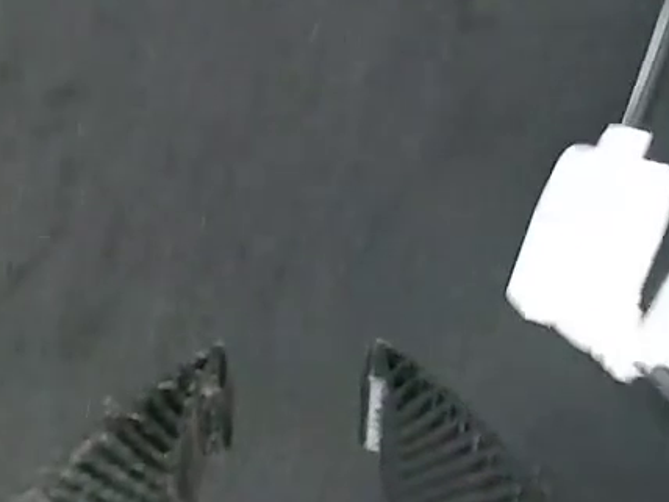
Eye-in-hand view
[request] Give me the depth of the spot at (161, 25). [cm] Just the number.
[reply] 20.2
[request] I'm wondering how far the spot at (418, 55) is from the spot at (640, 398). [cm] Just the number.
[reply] 12.8
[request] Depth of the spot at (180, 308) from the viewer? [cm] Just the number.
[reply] 22.1
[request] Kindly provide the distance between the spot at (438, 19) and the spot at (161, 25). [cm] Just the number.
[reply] 7.8
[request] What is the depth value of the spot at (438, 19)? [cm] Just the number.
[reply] 20.3
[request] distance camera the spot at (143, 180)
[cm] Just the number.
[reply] 21.1
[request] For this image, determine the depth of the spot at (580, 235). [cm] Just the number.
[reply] 20.3
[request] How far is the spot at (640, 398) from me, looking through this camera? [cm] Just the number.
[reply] 23.0
